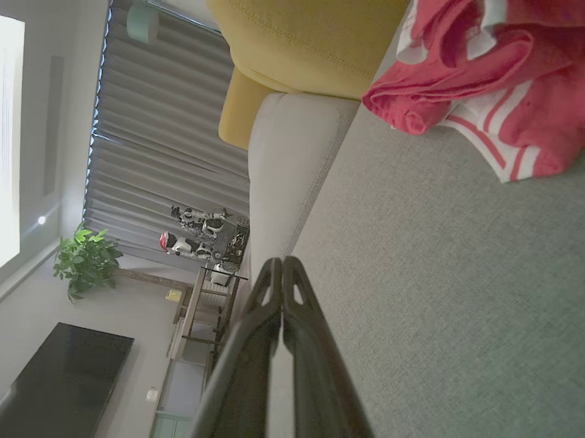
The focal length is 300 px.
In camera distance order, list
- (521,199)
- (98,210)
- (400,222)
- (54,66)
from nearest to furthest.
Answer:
(521,199), (400,222), (54,66), (98,210)

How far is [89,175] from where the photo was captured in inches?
143.97

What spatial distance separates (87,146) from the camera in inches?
137.98

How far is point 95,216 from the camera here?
3833mm

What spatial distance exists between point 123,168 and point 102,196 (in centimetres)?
49.2

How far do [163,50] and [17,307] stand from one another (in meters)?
3.065

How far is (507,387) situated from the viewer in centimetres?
13.2

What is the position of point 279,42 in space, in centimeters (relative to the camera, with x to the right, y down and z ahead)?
(-2.2, -28.5, 50.7)

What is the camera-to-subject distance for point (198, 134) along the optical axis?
12.005ft

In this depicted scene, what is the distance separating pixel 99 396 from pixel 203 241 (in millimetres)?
2015

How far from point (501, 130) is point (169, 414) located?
263.3cm

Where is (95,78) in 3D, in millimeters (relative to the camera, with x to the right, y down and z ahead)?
(-2156, -1544, 3278)

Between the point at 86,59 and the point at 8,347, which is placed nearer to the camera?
the point at 8,347

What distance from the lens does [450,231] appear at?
0.608ft

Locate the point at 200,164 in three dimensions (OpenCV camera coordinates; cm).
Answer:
(-116.0, -68.0, 378.5)

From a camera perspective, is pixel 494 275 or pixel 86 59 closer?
pixel 494 275

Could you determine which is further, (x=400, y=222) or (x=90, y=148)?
(x=90, y=148)

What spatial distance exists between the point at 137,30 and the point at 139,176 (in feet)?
5.344

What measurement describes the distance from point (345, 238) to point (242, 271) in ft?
9.825

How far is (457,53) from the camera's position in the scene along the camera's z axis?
0.160 meters

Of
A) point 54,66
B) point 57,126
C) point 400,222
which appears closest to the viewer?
point 400,222

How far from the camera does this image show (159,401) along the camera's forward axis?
214.8cm

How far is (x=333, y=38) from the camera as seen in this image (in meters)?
0.488
